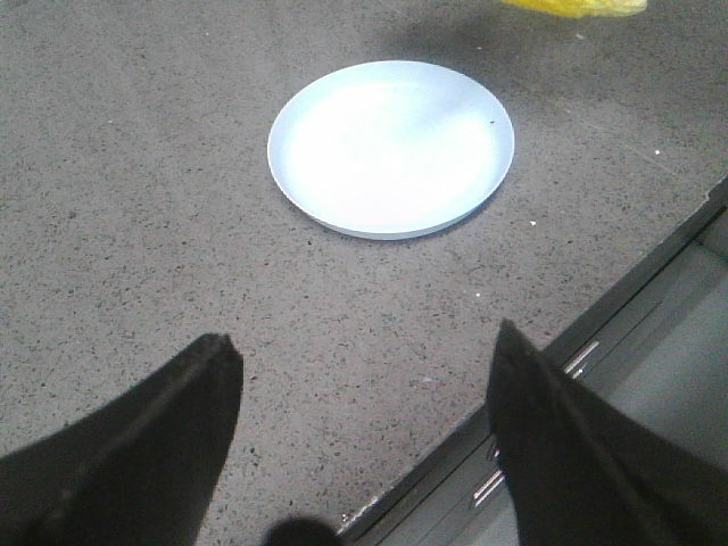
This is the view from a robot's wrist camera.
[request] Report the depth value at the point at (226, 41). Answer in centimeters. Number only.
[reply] 54.2
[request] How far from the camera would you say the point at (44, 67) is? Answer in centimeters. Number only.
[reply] 53.8
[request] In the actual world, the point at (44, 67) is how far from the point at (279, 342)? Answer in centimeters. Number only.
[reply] 39.3
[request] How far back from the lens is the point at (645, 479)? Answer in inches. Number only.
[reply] 2.7
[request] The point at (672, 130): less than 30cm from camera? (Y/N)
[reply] N
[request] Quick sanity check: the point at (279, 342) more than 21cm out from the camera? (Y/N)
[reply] Y
